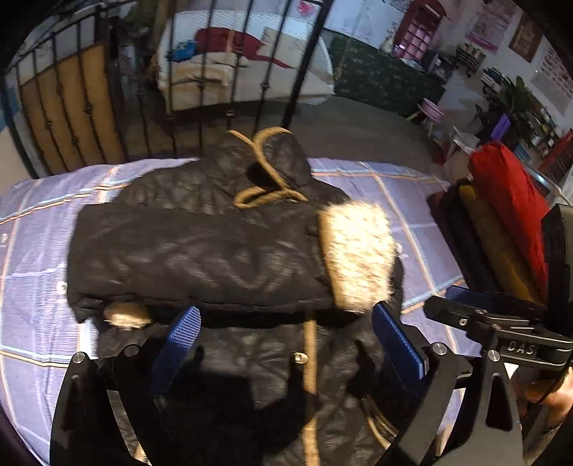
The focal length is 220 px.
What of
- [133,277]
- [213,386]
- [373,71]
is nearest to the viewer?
[133,277]

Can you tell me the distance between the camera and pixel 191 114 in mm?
1038

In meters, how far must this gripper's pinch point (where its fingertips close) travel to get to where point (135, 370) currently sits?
0.094

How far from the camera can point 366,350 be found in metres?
0.209

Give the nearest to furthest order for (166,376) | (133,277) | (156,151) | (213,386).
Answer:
(166,376)
(133,277)
(213,386)
(156,151)

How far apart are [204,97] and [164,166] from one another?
81.2 cm

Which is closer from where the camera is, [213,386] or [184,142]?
[213,386]

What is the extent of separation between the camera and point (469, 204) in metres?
0.430

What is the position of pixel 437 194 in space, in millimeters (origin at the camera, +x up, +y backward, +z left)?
(146, -560, -473)

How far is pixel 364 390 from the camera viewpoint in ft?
0.639

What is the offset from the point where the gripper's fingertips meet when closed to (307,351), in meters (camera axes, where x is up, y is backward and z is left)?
(-0.080, -0.079, -0.023)

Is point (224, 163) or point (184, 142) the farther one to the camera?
point (184, 142)

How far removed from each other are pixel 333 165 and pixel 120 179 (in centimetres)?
43.5

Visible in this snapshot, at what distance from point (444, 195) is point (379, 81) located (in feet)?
6.297

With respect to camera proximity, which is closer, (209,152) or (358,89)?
(209,152)

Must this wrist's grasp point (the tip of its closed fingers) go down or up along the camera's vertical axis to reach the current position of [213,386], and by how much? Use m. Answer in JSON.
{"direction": "down", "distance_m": 0.110}

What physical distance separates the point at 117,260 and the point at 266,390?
18.1 centimetres

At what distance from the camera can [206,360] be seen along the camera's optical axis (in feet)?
0.617

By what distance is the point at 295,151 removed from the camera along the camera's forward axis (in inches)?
12.47

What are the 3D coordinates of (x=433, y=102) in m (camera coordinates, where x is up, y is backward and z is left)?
(1.765, -1.911, -1.881)

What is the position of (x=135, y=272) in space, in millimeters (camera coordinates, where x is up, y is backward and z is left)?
(-24, -138, 114)

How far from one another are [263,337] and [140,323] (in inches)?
5.15

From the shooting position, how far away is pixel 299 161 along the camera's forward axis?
0.311 metres

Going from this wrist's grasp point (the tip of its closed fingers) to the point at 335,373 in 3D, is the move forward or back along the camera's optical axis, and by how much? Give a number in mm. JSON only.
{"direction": "forward", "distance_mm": 68}

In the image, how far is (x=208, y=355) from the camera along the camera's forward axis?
7.52 inches

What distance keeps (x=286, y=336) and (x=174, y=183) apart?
24.8 cm

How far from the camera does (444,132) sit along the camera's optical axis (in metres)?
1.970
